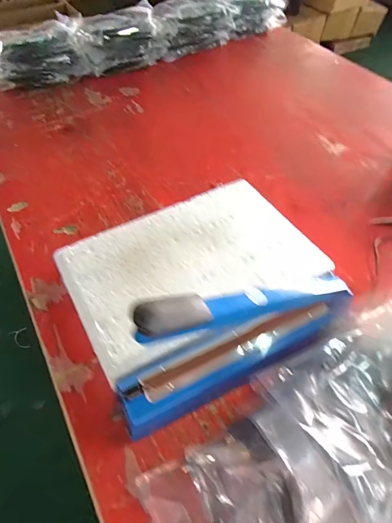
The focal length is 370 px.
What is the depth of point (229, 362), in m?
0.471
